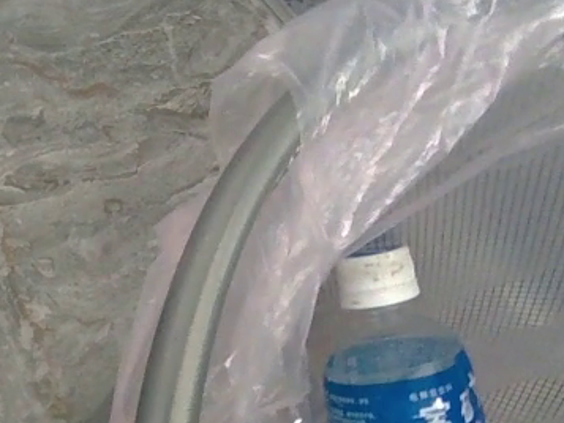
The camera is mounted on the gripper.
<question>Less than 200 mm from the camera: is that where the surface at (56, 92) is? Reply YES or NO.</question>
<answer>NO</answer>
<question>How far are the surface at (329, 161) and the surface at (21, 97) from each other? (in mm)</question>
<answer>345 mm</answer>
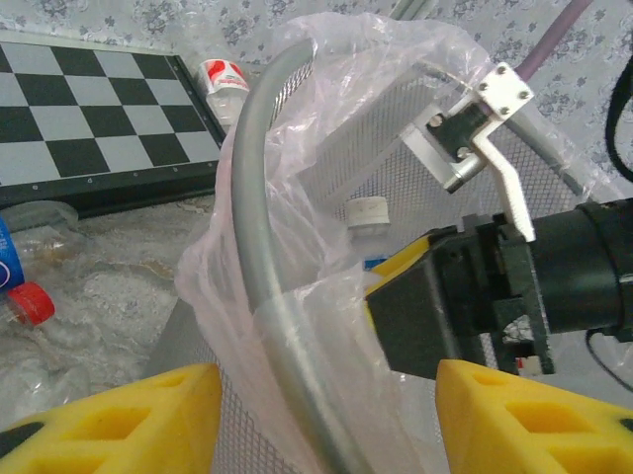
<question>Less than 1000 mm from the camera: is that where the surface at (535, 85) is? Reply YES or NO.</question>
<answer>YES</answer>
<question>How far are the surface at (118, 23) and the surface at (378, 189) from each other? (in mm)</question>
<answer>440 mm</answer>
